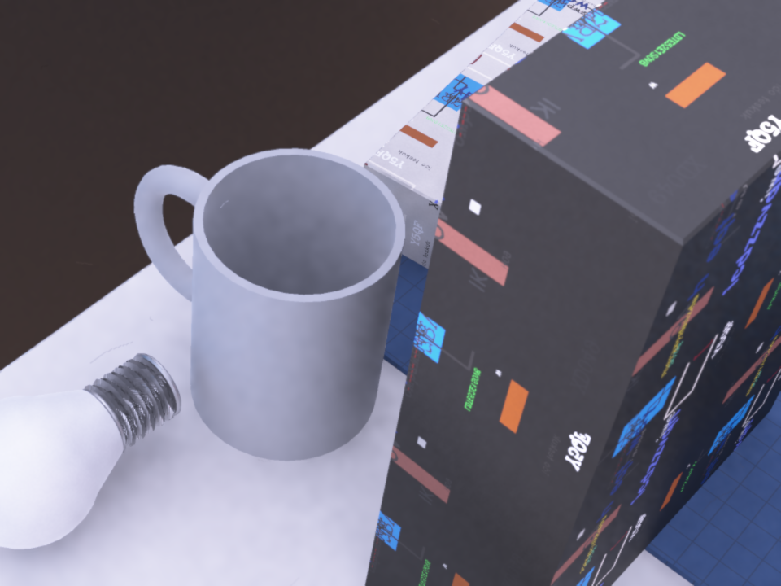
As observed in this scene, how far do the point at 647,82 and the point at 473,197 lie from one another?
0.048 metres

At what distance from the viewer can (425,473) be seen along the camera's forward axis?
0.417 metres

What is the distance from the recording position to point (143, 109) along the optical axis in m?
0.959

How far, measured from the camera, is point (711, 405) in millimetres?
441

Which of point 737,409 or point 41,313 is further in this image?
point 41,313

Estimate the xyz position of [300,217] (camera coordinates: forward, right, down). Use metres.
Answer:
(0.517, -0.032, -0.027)

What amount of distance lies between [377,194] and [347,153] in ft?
0.450

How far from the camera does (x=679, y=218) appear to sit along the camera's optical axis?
11.97 inches

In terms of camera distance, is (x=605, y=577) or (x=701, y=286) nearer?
(x=701, y=286)

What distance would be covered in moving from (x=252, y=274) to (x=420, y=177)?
0.078 m

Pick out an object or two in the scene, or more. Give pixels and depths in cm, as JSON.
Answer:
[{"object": "mug", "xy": [273, 342], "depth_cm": 46.6}]

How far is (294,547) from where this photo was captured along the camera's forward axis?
0.492 metres

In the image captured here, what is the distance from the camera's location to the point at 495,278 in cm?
34.8

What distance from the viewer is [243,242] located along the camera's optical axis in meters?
0.518

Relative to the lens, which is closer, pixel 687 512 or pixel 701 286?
pixel 701 286

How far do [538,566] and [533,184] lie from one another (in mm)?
130

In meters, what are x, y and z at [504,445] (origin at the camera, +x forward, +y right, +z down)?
(0.383, 0.030, 0.040)

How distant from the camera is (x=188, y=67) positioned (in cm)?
97.3
